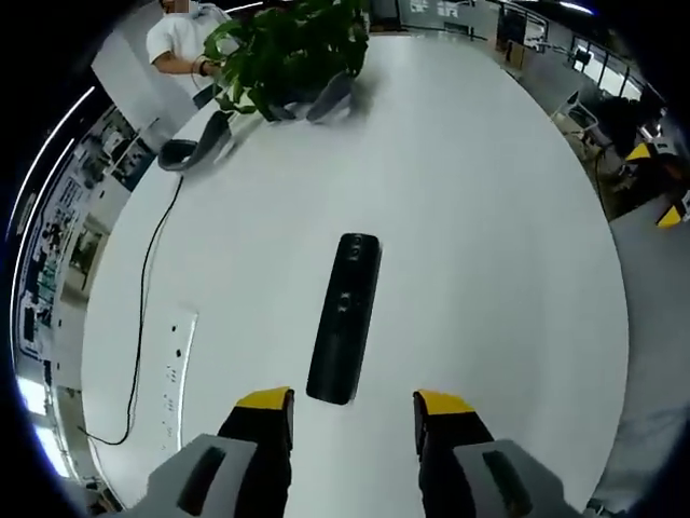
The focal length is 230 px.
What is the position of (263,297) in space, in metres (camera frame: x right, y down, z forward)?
(-0.093, 0.020, 0.214)

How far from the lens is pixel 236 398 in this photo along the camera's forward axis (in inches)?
7.07

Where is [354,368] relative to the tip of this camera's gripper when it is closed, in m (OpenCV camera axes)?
(0.001, 0.024, 0.051)

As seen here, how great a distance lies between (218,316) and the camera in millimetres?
214

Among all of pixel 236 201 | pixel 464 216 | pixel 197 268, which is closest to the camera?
pixel 464 216

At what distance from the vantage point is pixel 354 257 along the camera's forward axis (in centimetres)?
20.4

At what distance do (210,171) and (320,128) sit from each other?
0.21 m

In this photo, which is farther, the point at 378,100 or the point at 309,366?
the point at 378,100

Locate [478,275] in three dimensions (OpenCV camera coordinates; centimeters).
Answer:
(11.5, -0.1, 19.3)

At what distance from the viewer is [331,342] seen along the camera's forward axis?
0.599 feet

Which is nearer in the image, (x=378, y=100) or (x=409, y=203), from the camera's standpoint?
(x=409, y=203)

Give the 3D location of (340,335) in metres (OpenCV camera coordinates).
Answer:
(-0.013, 0.048, 0.184)

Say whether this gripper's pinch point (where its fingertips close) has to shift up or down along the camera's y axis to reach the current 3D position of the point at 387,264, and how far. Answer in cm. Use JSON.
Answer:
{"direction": "up", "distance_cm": 6.2}

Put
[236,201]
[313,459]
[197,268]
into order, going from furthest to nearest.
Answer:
[236,201], [197,268], [313,459]

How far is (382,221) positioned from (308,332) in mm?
130

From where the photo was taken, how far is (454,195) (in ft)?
0.75

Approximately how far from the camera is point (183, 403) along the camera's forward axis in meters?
0.18

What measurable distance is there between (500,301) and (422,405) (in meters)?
0.15

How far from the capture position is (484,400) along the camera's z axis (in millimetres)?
152

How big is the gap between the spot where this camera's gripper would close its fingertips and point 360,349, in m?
0.06

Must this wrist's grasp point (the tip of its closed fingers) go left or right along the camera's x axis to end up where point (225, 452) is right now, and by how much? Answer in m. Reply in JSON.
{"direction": "left", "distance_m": 0.038}

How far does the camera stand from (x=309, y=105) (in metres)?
0.33

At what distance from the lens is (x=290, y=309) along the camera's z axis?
0.21 meters

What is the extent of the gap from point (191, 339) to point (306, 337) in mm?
152

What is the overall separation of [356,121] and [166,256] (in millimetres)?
372

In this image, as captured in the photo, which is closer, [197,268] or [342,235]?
[342,235]

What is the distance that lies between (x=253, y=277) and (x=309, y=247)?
6.9cm
